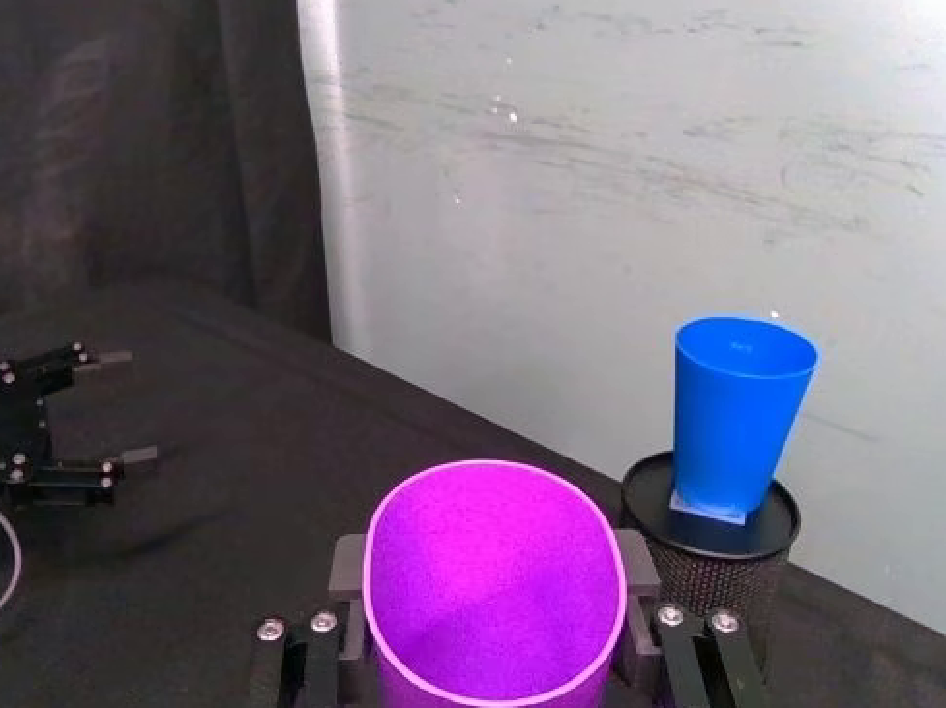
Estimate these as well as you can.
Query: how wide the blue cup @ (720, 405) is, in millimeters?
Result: 51 millimeters.
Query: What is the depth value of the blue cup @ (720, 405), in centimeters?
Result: 33.9 centimeters.
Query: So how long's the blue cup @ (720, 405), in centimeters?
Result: 9.4 centimeters.
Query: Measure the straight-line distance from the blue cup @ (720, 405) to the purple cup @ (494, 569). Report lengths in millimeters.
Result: 203 millimeters.
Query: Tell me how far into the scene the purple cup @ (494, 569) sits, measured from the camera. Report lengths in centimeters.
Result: 17.1 centimeters.
